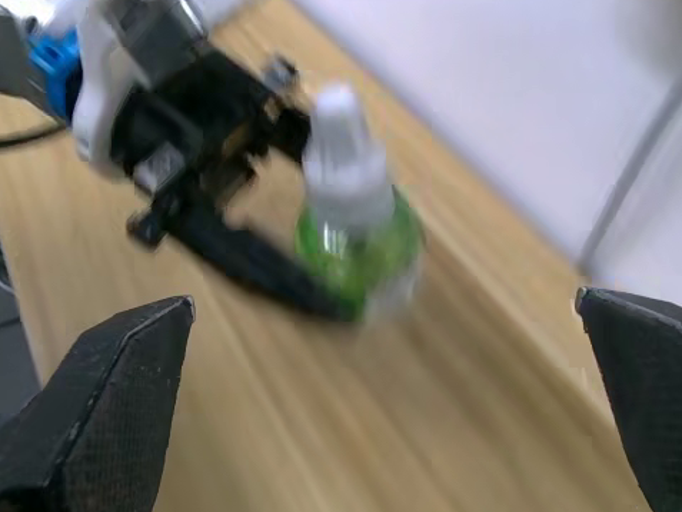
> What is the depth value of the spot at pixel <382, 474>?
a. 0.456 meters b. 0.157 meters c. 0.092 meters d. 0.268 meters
d
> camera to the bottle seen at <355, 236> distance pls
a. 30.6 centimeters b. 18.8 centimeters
b
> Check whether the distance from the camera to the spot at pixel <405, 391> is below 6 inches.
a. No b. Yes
a
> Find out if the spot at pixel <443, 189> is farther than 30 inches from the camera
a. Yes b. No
b
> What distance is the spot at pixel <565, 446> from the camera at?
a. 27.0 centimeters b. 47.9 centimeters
a
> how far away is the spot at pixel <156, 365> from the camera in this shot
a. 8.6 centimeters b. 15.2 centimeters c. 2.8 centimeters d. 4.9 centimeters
a
